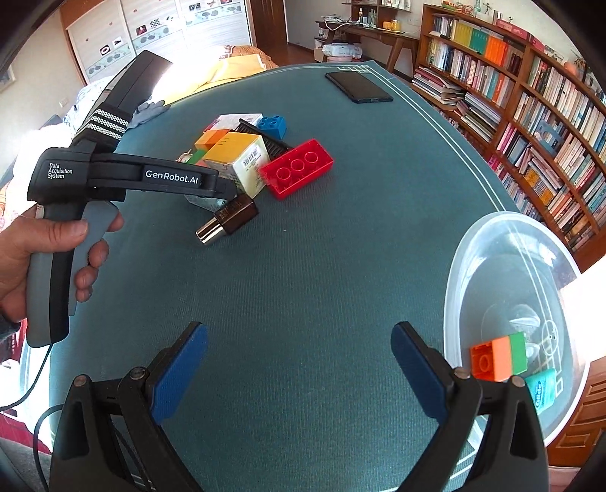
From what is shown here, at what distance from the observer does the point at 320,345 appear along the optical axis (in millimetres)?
152

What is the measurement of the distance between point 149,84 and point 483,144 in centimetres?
158.4

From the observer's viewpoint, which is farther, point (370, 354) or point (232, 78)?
point (232, 78)

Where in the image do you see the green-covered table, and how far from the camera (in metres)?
[303,284], 0.175 metres

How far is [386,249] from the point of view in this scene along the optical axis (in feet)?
0.599

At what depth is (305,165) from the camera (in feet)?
0.669

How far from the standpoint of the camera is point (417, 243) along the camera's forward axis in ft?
0.599

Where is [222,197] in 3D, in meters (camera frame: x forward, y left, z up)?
(0.190, 0.066, 0.054)

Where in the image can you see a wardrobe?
(159, 34)

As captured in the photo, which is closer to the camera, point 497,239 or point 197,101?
point 497,239

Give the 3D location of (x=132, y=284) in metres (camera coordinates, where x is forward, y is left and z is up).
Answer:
(0.195, 0.171, -0.026)

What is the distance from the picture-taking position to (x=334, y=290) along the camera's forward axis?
0.170 metres

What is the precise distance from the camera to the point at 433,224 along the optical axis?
7.50 inches

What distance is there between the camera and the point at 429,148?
9.68 inches

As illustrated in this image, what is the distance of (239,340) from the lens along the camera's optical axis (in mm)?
159

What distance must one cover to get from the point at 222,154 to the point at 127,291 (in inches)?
6.58

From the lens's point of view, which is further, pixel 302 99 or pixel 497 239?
pixel 302 99

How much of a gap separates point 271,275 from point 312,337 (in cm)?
5.8

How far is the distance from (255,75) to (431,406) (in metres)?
0.642

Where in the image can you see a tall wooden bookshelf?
(530, 113)

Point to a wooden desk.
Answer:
[378,36]
